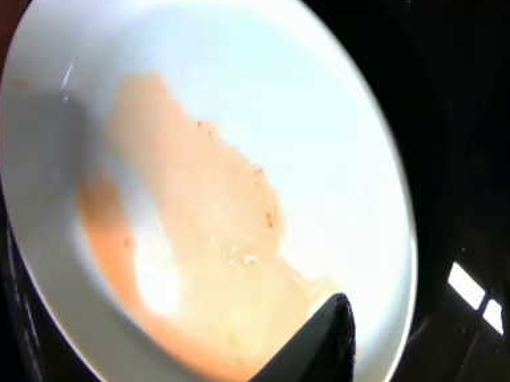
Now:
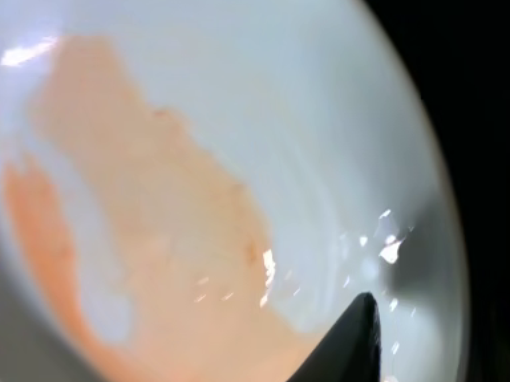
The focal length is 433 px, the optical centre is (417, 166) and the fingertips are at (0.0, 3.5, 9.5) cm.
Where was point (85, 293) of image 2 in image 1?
[143, 274]
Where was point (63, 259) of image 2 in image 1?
[124, 248]
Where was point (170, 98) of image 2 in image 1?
[206, 110]
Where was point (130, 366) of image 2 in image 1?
[179, 328]
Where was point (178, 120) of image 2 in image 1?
[212, 126]
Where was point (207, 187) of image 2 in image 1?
[234, 178]
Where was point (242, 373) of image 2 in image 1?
[265, 322]
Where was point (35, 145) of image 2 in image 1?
[102, 159]
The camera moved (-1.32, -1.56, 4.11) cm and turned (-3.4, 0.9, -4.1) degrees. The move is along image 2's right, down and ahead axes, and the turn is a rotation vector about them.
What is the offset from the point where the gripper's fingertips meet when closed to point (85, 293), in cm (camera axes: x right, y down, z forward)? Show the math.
In image 1: (143, 274)
Lens distortion: small
Without the rotation = (143, 274) rotated by (3.4, -0.9, 4.1) degrees = (131, 228)
Disparity in y = 228 - 293 = -65 px
Pixels from centre = 228 - 166 = 62 px
Depth = (focal length × move down - pixels from centre × move ahead) / disparity = (433 × (-1.56) - 62 × 4.11) / (-65) = (-675.48 - 254.82) / (-65) = -930.3 / (-65) = 14.3 cm
Right of the camera ≈ -11.1 cm
Down from the camera ≈ 4.3 cm
Offset = (right, down, depth) - fingertips = (-11.1, 4.3, 14.3) - (0.0, 3.5, 9.5) = (-11.1, 0.8, 4.8) cm
If I closed now, would that point be between the fingertips? no
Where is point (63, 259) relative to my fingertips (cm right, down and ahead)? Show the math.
In image 1: (124, 248)
Lens distortion: small
Without the rotation = (124, 248) rotated by (3.4, -0.9, 4.1) degrees = (112, 201)
Disparity in y = 201 - 259 = -58 px
Pixels from centre = 201 - 166 = 35 px
Depth = (focal length × move down - pixels from centre × move ahead) / disparity = (433 × (-1.56) - 35 × 4.11) / (-58) = (-675.48 - 143.85) / (-58) = -819.33 / (-58) = 14.1 cm
Right of the camera ≈ -11.7 cm
Down from the camera ≈ 3.1 cm
Offset = (right, down, depth) - fingertips = (-11.7, 3.1, 14.1) - (0.0, 3.5, 9.5) = (-11.7, -0.4, 4.6) cm
If I closed now, would that point be between the fingertips? no
